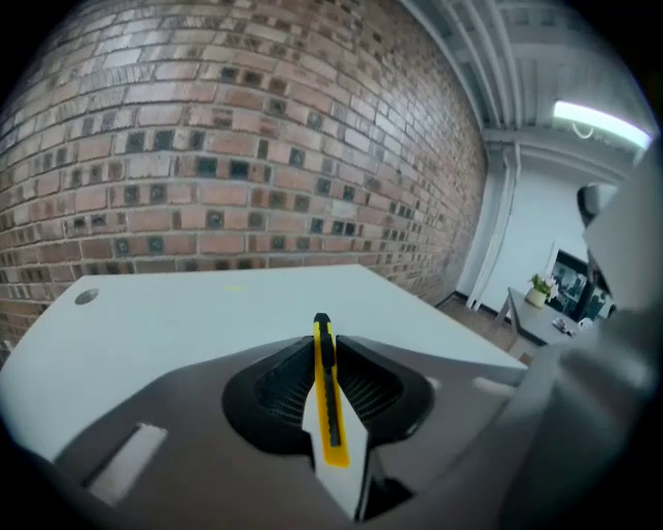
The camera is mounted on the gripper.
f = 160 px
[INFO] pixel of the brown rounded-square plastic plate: not found
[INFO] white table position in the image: (186, 310)
